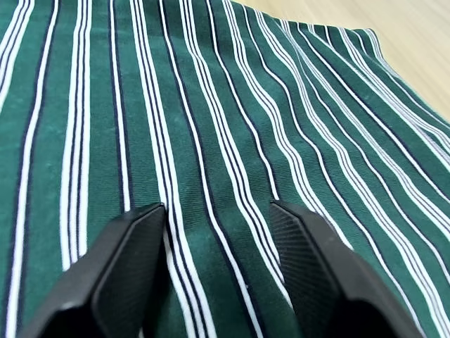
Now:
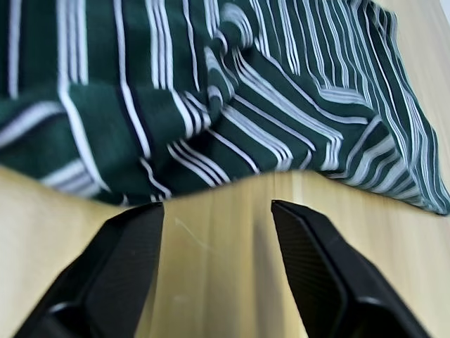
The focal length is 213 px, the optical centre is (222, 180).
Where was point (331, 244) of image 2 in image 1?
on the gripper
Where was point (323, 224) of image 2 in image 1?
on the gripper
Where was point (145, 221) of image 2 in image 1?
on the gripper
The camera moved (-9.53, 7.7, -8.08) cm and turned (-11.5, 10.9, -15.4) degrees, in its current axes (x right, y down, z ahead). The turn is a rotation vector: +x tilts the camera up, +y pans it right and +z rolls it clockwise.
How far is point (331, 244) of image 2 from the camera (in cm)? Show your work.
Match in image 1: it moves with the camera, so can't triangulate
Estimated depth ≈ 6.1 cm
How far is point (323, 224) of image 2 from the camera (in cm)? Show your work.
Match in image 1: it moves with the camera, so can't triangulate
Estimated depth ≈ 6.9 cm
